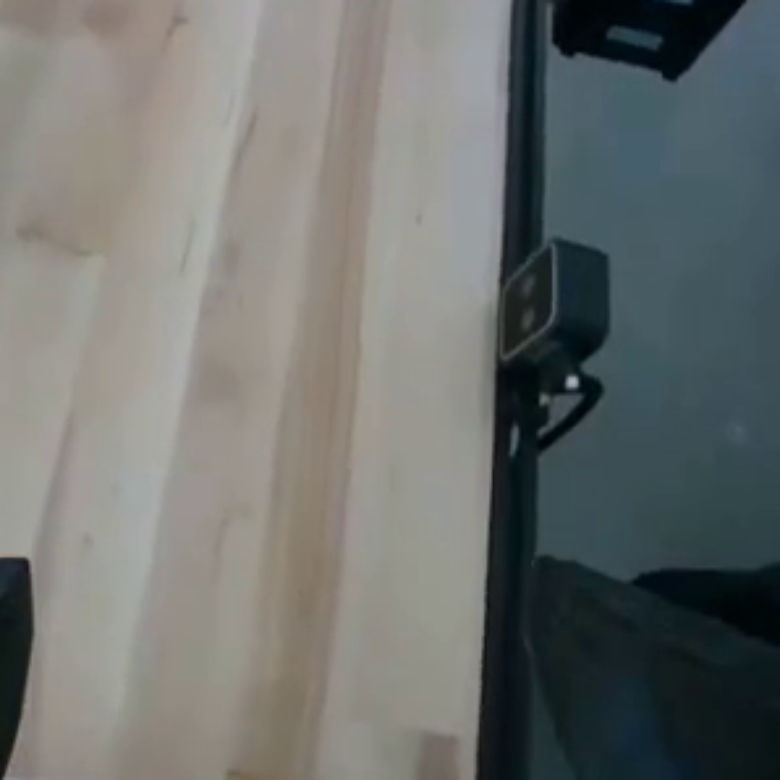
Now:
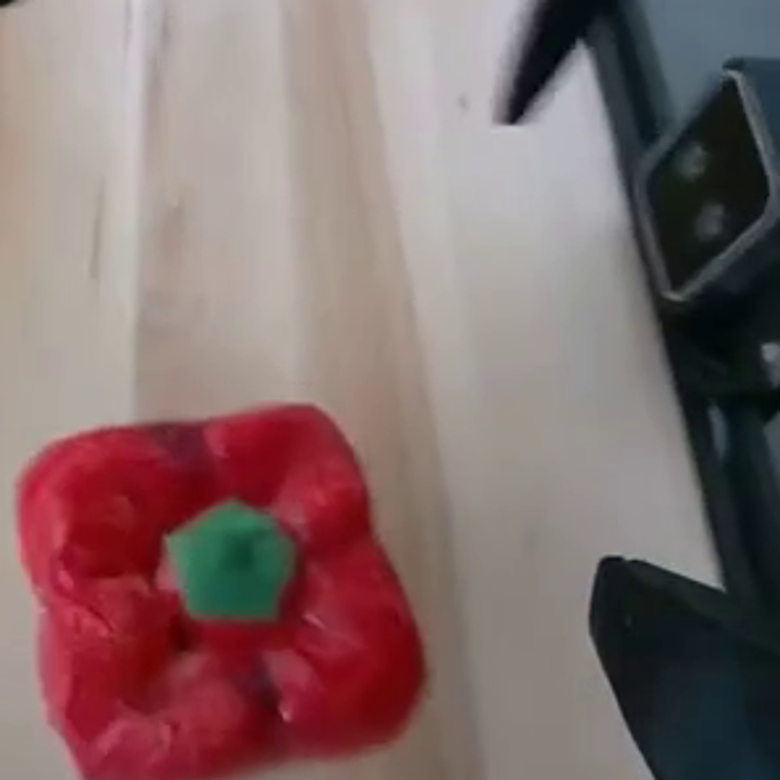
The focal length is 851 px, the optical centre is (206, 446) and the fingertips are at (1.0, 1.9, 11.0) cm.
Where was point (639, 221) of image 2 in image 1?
[500, 311]
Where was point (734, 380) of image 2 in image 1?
[524, 412]
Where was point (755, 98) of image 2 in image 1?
[557, 260]
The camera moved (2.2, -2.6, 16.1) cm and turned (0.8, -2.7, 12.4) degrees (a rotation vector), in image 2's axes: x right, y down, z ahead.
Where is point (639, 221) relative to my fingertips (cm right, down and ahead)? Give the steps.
Match in image 1: (500, 311)
Lens distortion: small
Without the rotation = (500, 311) rotated by (-0.8, 2.7, -12.4) degrees = (509, 256)
Disparity in x = 509 − 639 = -130 px
Pixels from centre = 509 − 206 = 303 px
Depth = (focal length × move right − pixels from centre × move ahead) / disparity = (851 × 2.2 − 303 × 16.1) / (-130) = (1872.2 − 4878.3) / (-130) = -3006.1 / (-130) = 23.1 cm
Right of the camera = (x − centre x) × depth / focal length = (639 − 206) × 23.1 / 851 = 11.8 cm
Down from the camera = (y − centre y) × depth / focal length = (221 − 446) × 23.1 / 851 = -6.1 cm
From the fingertips = (right, down, depth) − fingertips = (11.8, -6.1, 23.1) − (1.0, 1.9, 11.0) = (10.8, -8.0, 12.1) cm
Between the fingers? no
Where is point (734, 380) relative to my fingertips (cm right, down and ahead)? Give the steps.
Match in image 1: (524, 412)
Lens distortion: small
Without the rotation = (524, 412) rotated by (-0.8, 2.7, -12.4) degrees = (556, 350)
Disparity in x = 556 − 734 = -178 px
Pixels from centre = 556 − 206 = 350 px
Depth = (focal length × move right − pixels from centre × move ahead) / disparity = (851 × 2.2 − 350 × 16.1) / (-178) = (1872.2 − 5635) / (-178) = -3762.8 / (-178) = 21.1 cm
Right of the camera ≈ 13.2 cm
Down from the camera ≈ -1.6 cm
From the fingertips = (right, down, depth) − fingertips = (13.2, -1.6, 21.1) − (1.0, 1.9, 11.0) = (12.2, -3.5, 10.1) cm
Between the fingers? no
